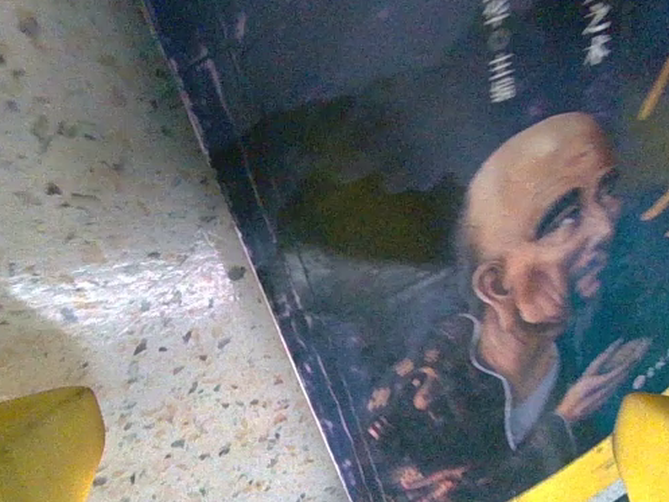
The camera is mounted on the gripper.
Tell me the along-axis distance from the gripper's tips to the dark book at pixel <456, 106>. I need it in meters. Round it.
It's 0.02 meters.

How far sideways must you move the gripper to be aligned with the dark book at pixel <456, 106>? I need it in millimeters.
From here, 17 millimeters right.

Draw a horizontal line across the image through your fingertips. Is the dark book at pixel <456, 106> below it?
No.

